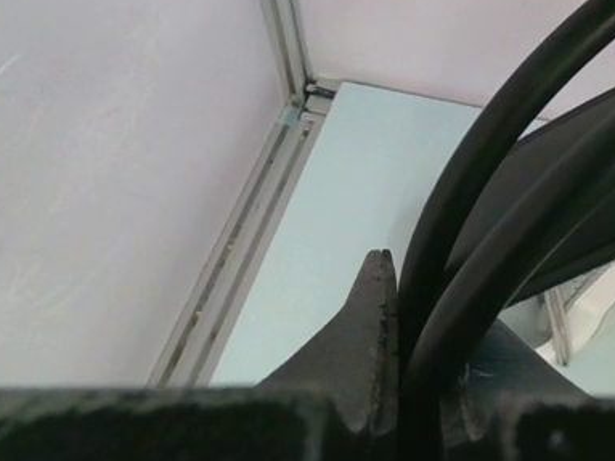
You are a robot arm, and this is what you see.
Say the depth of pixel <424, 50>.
78.4cm.
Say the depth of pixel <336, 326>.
10.3cm.
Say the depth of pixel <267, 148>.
87.0cm.
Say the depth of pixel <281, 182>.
82.7cm.
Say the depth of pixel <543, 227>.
7.4cm.
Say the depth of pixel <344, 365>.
8.7cm.
